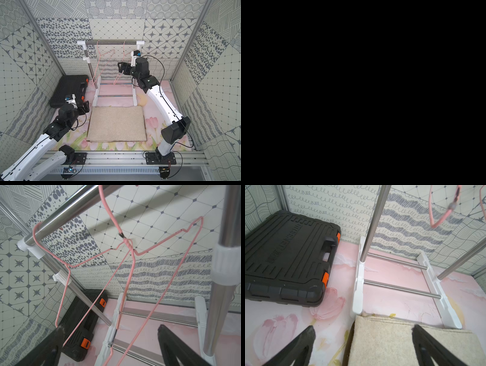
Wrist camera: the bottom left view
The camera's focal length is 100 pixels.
Input: Distance between the surface at (x=40, y=210) and the surface at (x=120, y=263) please
Tell me briefly.
Output: Straight line: 42.2 centimeters.
Input: What's the extra depth of the surface at (x=58, y=254) beyond the surface at (x=162, y=287)? Tell me briefly.
Output: Around 10.6 centimeters, I think.
Input: What depth would a depth sensor at the camera report for the surface at (x=40, y=210)? Answer in a sentence.
Output: I'd estimate 41.1 centimeters.
